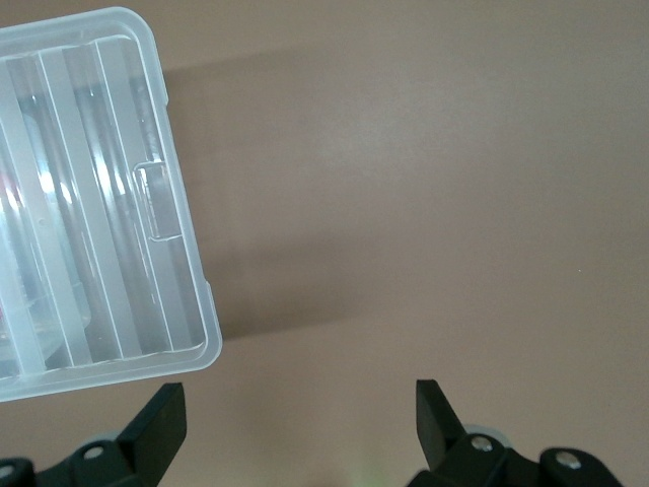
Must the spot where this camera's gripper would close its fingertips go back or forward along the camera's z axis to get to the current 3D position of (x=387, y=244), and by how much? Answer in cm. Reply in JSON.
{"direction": "forward", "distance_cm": 44.7}

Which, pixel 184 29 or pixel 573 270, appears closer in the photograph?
pixel 184 29

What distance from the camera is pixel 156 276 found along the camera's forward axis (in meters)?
0.594

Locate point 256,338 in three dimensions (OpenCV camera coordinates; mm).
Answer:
(-115, 151, 636)

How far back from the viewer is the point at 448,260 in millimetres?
614

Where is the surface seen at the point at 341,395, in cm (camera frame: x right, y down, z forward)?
(2.3, 24.9, 65.1)

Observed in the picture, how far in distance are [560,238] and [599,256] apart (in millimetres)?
71

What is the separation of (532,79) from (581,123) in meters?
0.099

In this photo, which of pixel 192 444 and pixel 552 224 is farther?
pixel 192 444

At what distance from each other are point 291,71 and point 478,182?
12.74 inches

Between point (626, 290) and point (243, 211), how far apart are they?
0.618 meters

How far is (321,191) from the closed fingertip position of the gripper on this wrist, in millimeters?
458

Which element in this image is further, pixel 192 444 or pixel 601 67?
pixel 192 444

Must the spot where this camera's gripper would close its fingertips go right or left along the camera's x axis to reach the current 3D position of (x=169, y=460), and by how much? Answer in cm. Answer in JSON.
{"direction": "left", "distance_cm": 4.3}

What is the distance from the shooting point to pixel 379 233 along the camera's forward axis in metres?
0.608

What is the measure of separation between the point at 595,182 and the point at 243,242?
1.798 feet

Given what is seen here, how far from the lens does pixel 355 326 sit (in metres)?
0.632

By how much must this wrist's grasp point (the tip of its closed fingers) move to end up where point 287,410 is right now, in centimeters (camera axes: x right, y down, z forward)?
(-5.6, 21.7, 49.2)

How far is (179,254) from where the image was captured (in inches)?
23.16

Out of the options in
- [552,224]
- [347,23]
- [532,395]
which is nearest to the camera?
[347,23]

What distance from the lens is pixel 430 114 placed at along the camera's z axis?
579mm

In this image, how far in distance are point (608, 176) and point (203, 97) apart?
2.043 feet

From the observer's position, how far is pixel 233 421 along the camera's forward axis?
659mm

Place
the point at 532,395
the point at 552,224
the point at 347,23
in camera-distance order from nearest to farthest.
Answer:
the point at 347,23 < the point at 552,224 < the point at 532,395

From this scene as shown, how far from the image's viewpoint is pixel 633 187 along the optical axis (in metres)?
0.594

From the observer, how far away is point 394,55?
56.7cm

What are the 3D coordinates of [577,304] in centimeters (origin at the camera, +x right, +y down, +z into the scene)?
(40.2, 9.6, 62.4)
